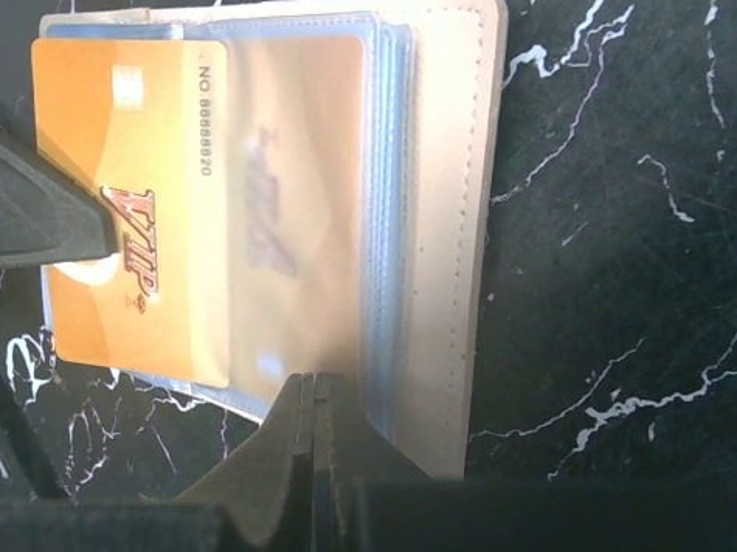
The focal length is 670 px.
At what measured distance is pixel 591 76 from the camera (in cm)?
11.6

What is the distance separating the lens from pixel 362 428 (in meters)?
0.11

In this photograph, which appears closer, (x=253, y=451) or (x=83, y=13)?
(x=253, y=451)

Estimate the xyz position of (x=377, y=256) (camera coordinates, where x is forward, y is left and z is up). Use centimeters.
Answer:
(13.8, -0.2, 0.4)

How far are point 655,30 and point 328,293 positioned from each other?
0.255 feet

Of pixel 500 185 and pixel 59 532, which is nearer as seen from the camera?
pixel 59 532

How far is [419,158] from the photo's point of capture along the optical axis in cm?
13.1

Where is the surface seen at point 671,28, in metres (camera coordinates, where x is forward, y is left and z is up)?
(0.108, -0.047, 0.038)

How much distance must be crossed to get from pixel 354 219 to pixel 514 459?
0.06 meters

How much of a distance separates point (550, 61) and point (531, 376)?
58 mm

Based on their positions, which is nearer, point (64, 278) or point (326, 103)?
point (326, 103)

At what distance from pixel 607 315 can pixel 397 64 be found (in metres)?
0.06

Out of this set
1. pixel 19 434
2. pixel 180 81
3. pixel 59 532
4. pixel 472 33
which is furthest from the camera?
pixel 19 434

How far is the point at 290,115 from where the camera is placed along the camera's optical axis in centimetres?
14.1

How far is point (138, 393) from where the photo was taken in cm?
21.2

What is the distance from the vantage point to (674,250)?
11.3 cm

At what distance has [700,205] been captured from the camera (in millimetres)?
110

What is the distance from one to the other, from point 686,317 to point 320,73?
81 mm

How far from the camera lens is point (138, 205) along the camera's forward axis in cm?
16.6

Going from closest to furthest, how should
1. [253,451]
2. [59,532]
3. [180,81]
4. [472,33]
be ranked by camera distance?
[59,532], [253,451], [472,33], [180,81]

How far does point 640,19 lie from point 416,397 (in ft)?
0.26

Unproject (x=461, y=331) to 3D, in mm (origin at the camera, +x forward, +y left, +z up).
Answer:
(135, -18, -11)

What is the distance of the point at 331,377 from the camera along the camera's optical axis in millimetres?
143
